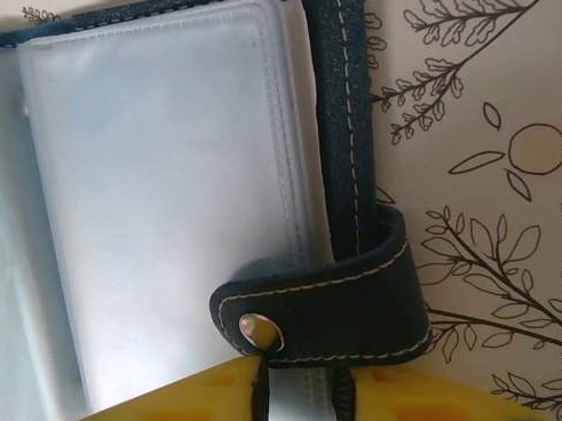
How far is the spot at pixel [240, 134] from me, looking through this camera?
[A] 4.7 cm [B] 7.9 cm [C] 13.4 cm
[B]
the camera and the spot at pixel [263, 2] less than 10 cm apart?
[A] Yes [B] No
[A]
The spot at pixel [538, 105] is how far from the spot at pixel [153, 216]?
[A] 7.3 cm [B] 4.2 cm
[A]
please estimate depth for the spot at pixel [551, 200]
[A] 7.4 cm [B] 4.7 cm [C] 11.8 cm [D] 18.9 cm
[A]
